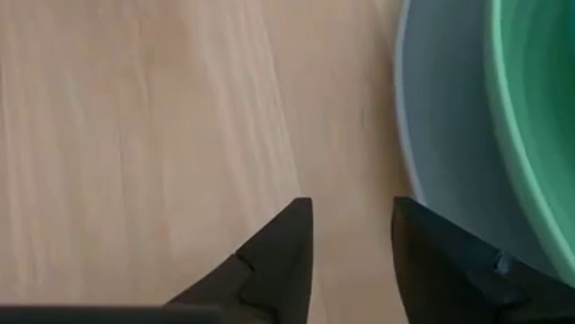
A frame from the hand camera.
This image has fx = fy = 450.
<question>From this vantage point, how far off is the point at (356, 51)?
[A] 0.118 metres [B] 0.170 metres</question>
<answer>[B] 0.170 metres</answer>
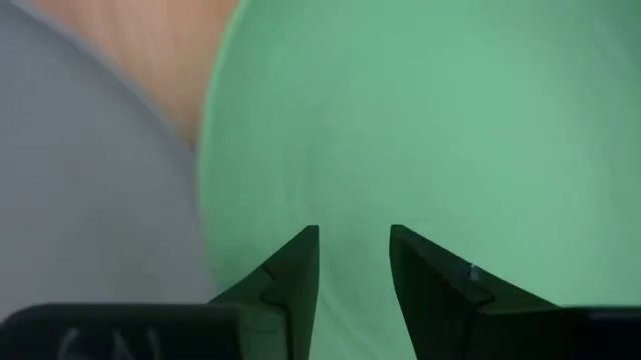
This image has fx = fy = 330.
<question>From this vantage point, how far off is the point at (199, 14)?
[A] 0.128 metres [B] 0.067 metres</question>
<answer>[A] 0.128 metres</answer>
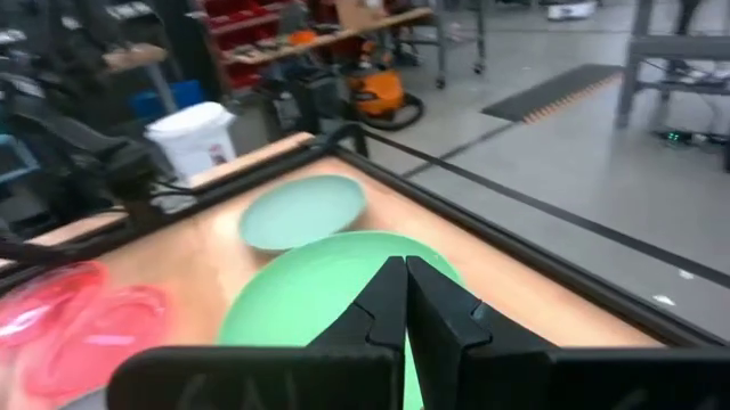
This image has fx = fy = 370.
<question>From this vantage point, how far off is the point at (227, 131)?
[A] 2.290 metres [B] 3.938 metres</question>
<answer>[A] 2.290 metres</answer>
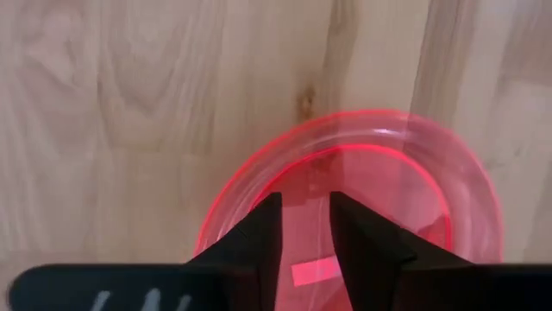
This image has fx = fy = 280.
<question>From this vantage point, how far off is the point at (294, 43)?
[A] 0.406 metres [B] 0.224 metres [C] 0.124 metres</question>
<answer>[C] 0.124 metres</answer>
